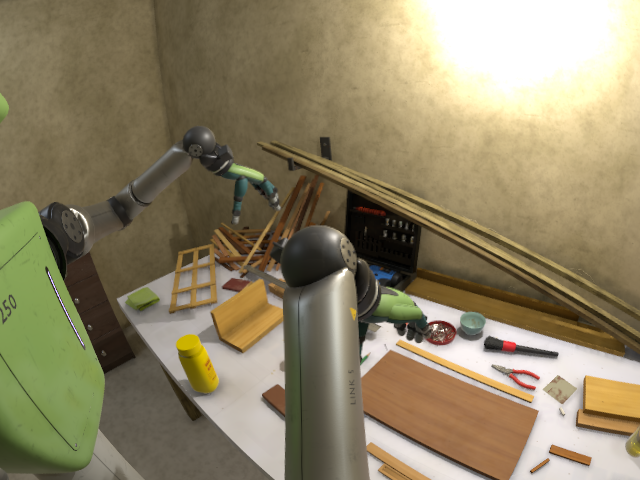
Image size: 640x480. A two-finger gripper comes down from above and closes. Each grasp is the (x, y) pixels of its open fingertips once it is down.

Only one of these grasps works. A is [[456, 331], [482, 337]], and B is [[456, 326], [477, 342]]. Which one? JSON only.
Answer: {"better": "A", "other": "blocked"}

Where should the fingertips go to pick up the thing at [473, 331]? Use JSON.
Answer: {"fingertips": [[455, 331], [484, 337]]}

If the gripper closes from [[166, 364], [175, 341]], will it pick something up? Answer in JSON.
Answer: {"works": false, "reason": "misses"}

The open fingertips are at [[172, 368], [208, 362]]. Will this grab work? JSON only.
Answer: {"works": false, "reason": "misses"}

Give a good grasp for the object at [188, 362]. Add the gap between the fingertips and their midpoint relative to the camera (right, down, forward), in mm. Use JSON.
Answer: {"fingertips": [[175, 358], [208, 346]], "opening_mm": 85, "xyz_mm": [-297, 261, 704]}

